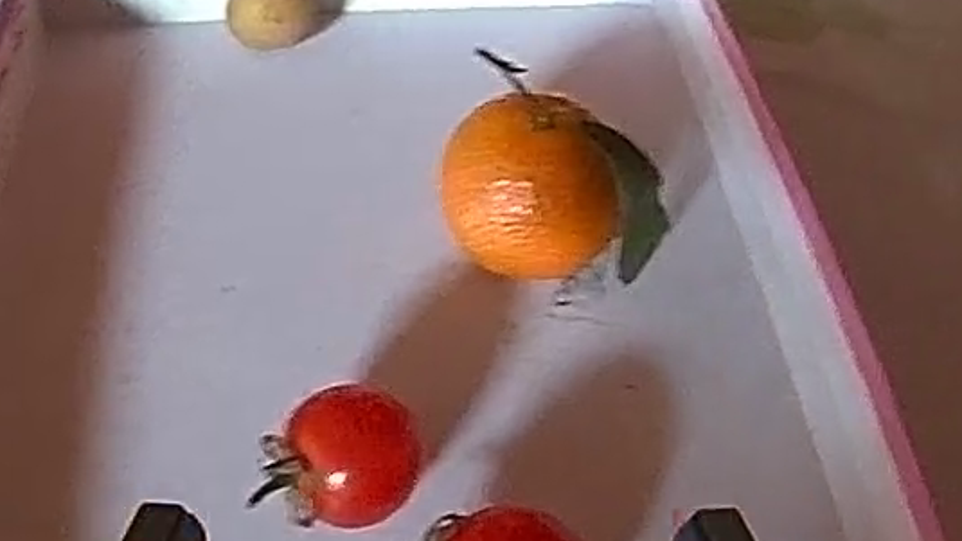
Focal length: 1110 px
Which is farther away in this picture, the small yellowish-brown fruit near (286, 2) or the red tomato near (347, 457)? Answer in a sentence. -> Of the small yellowish-brown fruit near (286, 2) and the red tomato near (347, 457), the more distant from the viewpoint is the small yellowish-brown fruit.
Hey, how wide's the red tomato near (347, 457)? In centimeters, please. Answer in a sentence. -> The red tomato near (347, 457) is roughly 2.9 centimeters across.
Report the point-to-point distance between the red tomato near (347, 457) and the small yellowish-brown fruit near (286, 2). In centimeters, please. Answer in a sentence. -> Going straight from the red tomato near (347, 457) to the small yellowish-brown fruit near (286, 2) covers 14.4 centimeters.
